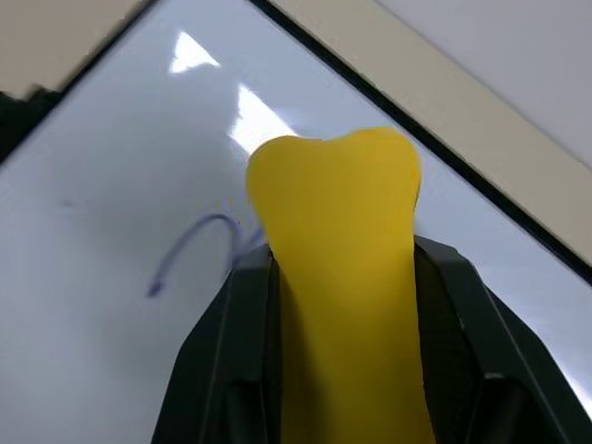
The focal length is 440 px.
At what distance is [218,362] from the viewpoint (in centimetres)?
6.3

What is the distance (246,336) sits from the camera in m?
0.07

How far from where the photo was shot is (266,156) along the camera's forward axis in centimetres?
9.6

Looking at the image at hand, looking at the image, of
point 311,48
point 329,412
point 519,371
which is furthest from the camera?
point 311,48

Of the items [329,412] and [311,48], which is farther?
[311,48]

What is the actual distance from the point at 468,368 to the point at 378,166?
4.5cm

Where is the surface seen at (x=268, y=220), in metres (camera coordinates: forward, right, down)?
(0.091, -0.006, 0.000)

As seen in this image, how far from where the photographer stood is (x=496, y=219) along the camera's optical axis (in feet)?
0.45

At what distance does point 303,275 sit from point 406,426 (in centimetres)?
3.4

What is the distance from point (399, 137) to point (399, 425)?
0.06 metres

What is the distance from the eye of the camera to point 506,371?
0.198 feet

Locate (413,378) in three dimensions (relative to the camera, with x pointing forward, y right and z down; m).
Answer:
(0.084, 0.022, 0.030)

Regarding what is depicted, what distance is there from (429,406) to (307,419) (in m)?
0.02

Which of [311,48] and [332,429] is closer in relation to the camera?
[332,429]

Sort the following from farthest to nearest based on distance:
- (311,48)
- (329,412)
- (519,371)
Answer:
(311,48)
(329,412)
(519,371)

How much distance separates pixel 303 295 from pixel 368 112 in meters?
0.08

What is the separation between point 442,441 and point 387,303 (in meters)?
0.03

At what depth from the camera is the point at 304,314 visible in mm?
86

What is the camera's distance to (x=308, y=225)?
90mm

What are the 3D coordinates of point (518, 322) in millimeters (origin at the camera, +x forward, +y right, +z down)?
(68, 34, 15)

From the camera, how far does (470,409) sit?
0.210 ft

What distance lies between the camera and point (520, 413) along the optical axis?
0.198ft
